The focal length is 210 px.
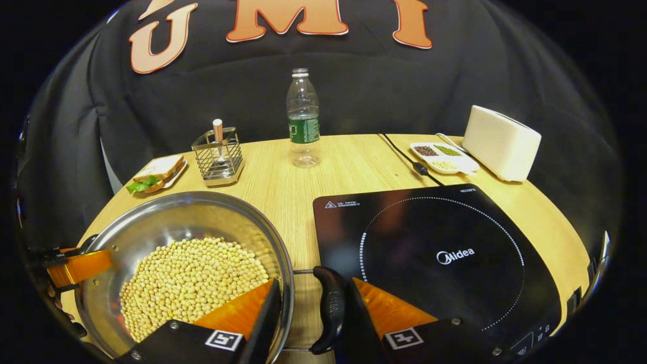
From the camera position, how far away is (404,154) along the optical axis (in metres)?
0.475

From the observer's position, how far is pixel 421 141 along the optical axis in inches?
23.41

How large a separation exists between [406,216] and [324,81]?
1.773ft

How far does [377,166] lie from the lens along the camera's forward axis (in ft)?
1.489

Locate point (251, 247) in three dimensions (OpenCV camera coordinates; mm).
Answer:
(-83, 86, 218)

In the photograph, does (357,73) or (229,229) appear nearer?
(229,229)

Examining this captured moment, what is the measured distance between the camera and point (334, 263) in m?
0.181

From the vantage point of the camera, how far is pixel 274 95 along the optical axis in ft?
1.920

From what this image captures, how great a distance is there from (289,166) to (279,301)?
366mm

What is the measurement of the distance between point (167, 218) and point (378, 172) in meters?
0.396

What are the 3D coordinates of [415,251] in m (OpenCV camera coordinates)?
(0.098, 0.081, 0.191)

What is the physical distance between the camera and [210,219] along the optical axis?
0.228 m

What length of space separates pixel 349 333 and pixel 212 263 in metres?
0.188

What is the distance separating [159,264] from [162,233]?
0.163 feet

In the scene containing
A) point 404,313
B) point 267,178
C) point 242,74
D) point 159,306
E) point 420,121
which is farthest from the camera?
point 420,121

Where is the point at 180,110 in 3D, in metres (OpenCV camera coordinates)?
(-0.491, -0.296, 0.553)

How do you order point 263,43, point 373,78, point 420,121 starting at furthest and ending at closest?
point 420,121 > point 373,78 > point 263,43

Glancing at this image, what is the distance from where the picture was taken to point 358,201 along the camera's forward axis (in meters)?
0.263

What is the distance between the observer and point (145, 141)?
0.586 meters

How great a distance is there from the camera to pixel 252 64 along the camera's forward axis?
506mm

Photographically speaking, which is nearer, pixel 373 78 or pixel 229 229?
pixel 229 229

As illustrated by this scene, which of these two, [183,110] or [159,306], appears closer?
[159,306]

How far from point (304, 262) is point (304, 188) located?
0.579ft
